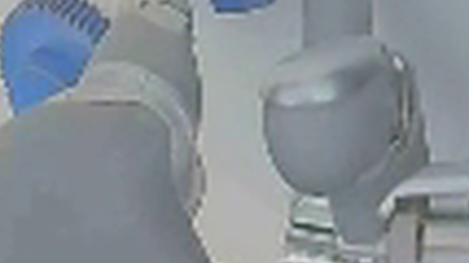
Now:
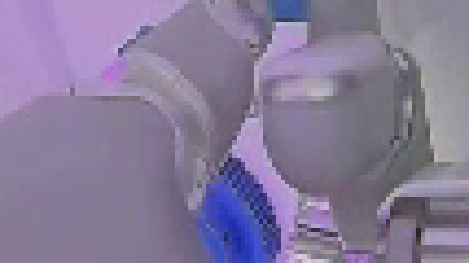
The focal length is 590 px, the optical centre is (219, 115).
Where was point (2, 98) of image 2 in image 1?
out of view
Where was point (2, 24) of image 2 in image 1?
out of view
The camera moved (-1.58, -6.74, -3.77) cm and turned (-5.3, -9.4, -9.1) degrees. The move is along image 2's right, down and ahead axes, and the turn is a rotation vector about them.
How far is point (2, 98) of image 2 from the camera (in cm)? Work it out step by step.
Match in image 1: out of view, so can't triangulate
Depth by eye: about 34.7 cm
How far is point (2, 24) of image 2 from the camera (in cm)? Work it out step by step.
Match in image 1: out of view, so can't triangulate
Depth by eye: about 27.8 cm
